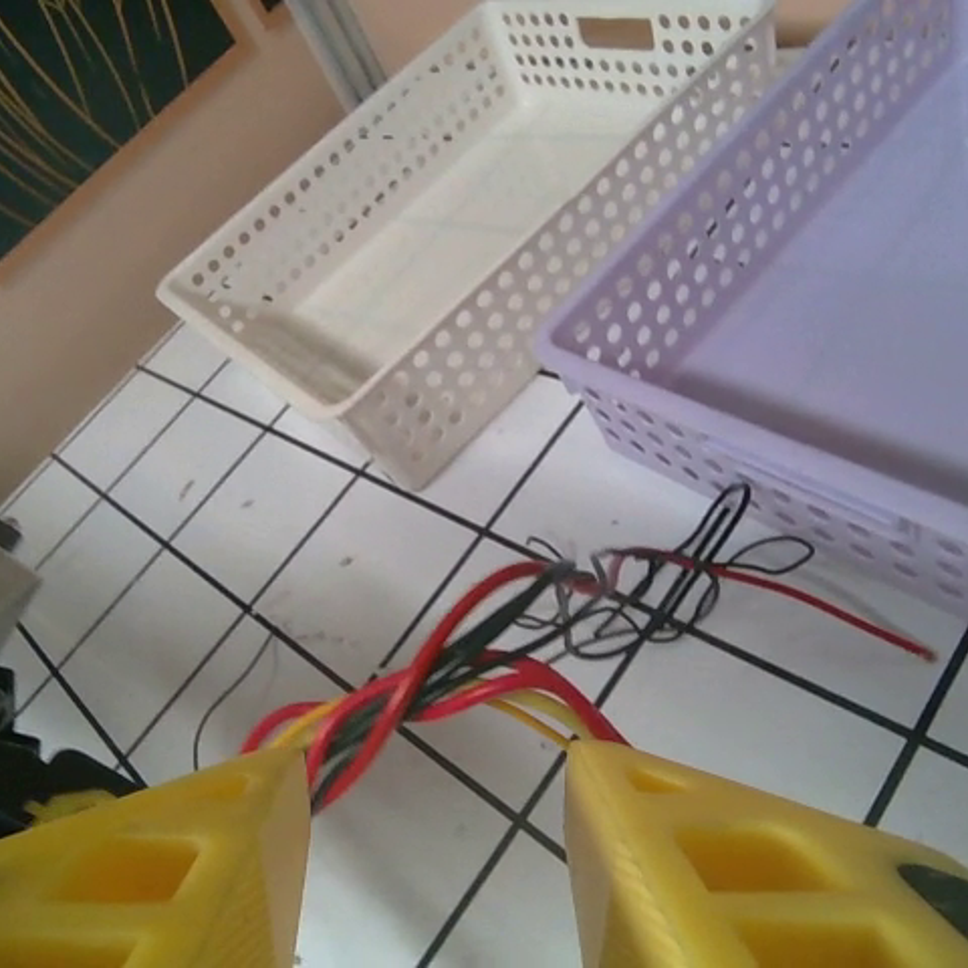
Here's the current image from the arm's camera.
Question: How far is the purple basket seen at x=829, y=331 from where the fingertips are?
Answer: roughly 35.5 cm

